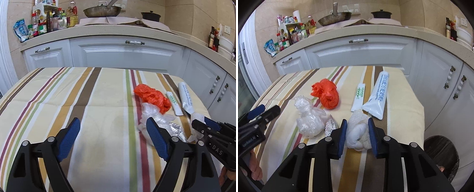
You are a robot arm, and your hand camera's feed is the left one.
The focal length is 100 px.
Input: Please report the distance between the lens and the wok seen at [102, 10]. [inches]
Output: ~20.1 inches
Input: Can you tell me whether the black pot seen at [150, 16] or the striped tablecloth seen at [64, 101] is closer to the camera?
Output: the striped tablecloth
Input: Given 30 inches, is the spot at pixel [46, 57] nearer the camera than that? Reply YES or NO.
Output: YES
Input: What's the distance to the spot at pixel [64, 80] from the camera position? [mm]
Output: ~307 millimetres
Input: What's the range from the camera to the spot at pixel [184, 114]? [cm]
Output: ~21.4 centimetres
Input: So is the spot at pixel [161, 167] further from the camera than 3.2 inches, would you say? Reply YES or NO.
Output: YES
